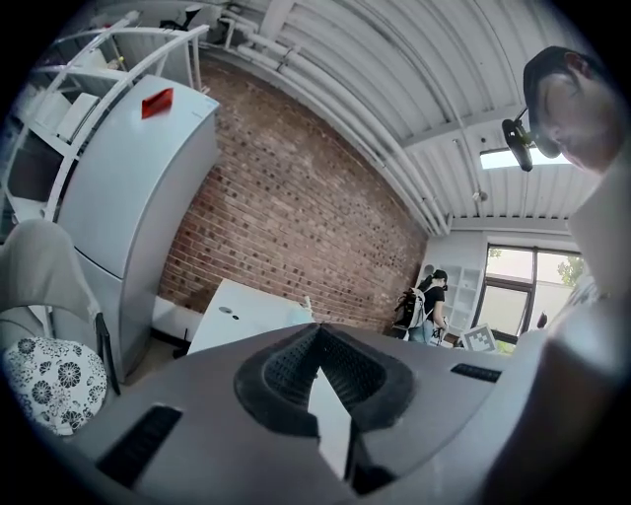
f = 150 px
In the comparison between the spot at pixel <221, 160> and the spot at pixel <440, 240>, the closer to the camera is the spot at pixel <221, 160>.
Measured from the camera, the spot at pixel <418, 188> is 1.84 metres away.
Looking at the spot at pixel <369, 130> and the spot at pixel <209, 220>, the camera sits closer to the spot at pixel <209, 220>.
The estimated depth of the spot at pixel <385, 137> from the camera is 1.25 metres.
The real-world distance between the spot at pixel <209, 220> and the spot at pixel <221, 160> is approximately 0.49 metres.
